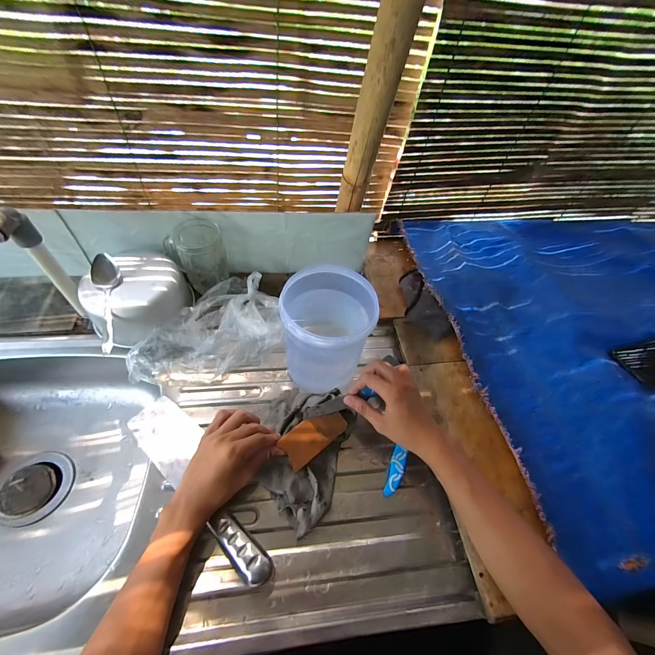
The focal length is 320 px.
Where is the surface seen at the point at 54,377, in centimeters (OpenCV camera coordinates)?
(-50.9, 9.3, 58.8)

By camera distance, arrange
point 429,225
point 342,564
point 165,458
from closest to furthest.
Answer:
point 342,564 < point 165,458 < point 429,225

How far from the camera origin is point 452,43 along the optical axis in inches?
18.64

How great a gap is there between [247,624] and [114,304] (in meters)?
0.451

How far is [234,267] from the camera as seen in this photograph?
62.3 cm

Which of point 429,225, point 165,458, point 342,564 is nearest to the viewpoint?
point 342,564

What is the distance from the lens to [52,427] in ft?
1.852

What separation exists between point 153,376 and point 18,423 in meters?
0.287

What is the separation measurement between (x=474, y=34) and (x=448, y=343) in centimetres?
47.3

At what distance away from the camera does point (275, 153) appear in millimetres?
596

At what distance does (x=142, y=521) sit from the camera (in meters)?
0.396

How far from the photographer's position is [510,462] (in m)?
0.449

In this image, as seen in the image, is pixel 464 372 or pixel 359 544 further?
pixel 464 372

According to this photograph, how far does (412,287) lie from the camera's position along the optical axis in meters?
0.623

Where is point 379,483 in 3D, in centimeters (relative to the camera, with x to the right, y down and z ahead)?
(7.4, 22.2, 44.9)

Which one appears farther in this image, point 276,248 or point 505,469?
point 276,248

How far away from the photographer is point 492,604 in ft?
1.160

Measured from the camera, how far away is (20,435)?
0.550 meters

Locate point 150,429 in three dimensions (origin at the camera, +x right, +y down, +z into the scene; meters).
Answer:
(-0.258, 0.149, 0.461)

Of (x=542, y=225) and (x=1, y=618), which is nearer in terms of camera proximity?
(x=1, y=618)

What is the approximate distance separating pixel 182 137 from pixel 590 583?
885 mm

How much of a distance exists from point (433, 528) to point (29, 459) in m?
0.649

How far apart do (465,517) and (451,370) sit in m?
0.226
